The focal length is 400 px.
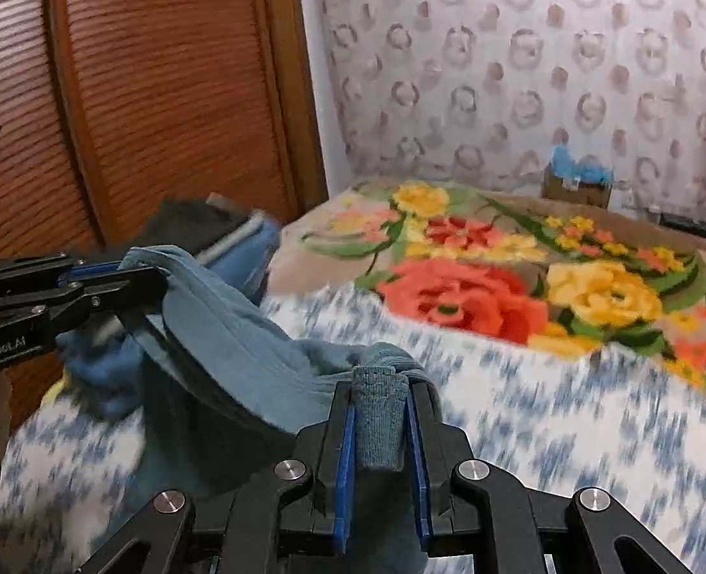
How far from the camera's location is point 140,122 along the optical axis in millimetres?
842

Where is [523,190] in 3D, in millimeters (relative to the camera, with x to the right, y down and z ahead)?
(884, -512, 1919)

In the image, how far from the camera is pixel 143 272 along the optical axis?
0.628 feet

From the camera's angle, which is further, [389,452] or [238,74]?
[238,74]

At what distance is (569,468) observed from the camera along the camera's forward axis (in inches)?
10.52

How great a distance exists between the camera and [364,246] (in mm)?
1146

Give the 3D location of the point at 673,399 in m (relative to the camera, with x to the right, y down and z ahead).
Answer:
(0.311, 0.108, 0.285)

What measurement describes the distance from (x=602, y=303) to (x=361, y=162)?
69.76 inches

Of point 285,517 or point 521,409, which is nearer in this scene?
point 285,517

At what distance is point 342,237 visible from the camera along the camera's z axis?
3.969 feet

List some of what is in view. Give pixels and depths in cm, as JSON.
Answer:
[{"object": "pants", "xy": [255, 357], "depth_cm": 18.2}]

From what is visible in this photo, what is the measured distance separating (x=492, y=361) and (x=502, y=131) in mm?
1777

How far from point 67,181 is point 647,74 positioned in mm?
2187

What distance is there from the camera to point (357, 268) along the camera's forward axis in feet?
3.44

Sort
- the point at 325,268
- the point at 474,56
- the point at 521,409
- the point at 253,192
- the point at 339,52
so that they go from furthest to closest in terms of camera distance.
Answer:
the point at 339,52 → the point at 474,56 → the point at 253,192 → the point at 325,268 → the point at 521,409

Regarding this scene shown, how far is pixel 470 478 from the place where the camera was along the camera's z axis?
0.08m

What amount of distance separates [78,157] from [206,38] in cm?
51.1

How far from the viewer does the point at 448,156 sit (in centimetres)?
203.2
